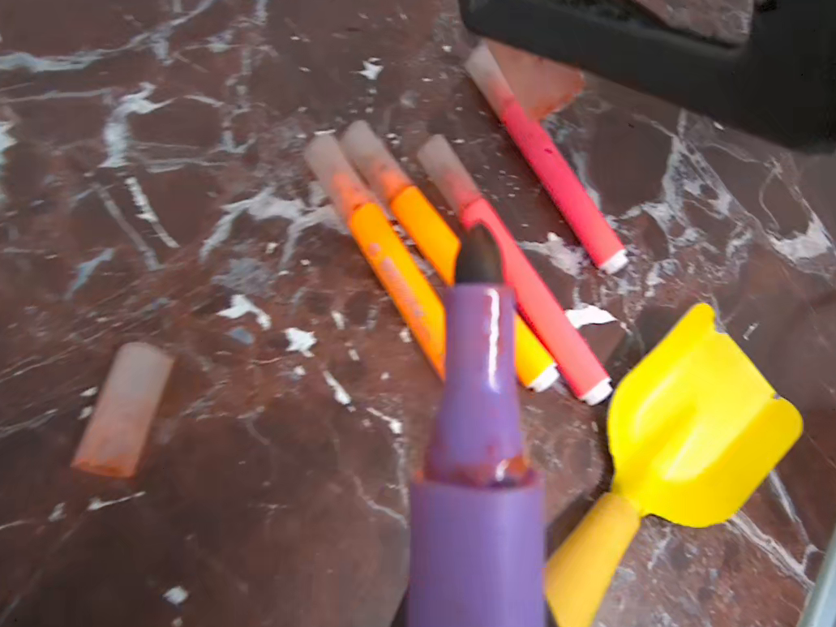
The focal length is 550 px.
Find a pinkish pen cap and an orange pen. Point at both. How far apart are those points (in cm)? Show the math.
Pinkish pen cap: at (435, 157), depth ≈ 25.4 cm
Orange pen: at (365, 151), depth ≈ 23.8 cm
Difference in the image plane ≈ 2.9 cm
Depth difference = 25.4 − 23.8 = 1.6 cm
Distance = √(difference in the image plane² + depth difference²) = √(2.9² + 1.6²) = 3.3 cm
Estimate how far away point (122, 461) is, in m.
0.160
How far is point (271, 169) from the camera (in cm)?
23.0
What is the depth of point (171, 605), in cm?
15.8
